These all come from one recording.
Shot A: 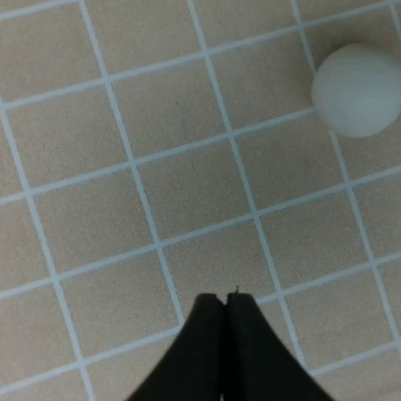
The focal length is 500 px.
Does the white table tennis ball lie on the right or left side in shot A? Right.
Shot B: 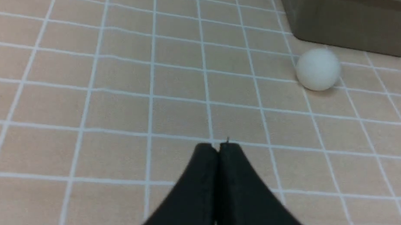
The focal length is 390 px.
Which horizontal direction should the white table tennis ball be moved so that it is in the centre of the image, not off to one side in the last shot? Left.
